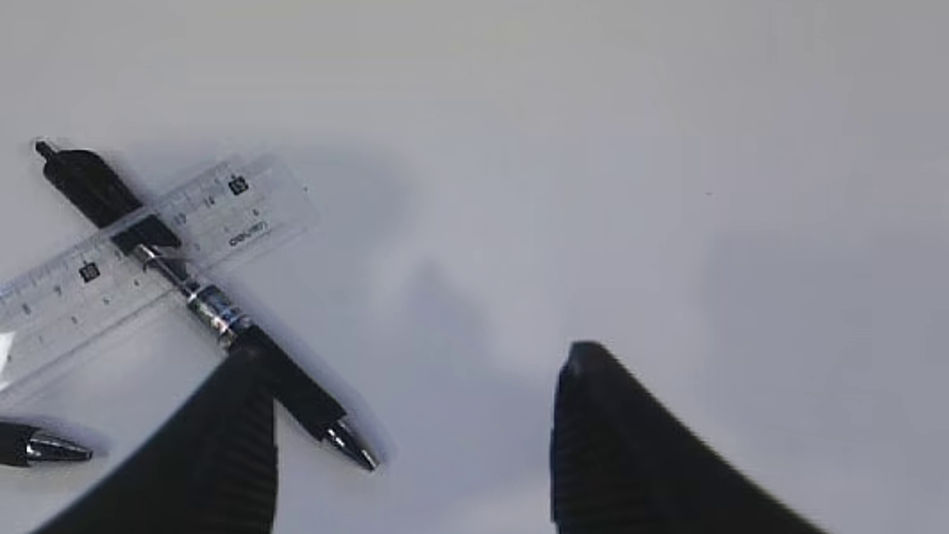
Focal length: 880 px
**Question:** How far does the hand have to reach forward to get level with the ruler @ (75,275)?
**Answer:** Roughly 13.0cm.

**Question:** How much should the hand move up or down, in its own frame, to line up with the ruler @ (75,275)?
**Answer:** You'd move 5.9cm down.

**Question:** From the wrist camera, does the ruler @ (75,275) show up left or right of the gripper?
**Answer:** The answer is left.

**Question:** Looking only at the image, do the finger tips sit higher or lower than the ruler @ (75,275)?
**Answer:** In the image, the finger tips appear lower than the ruler @ (75,275).

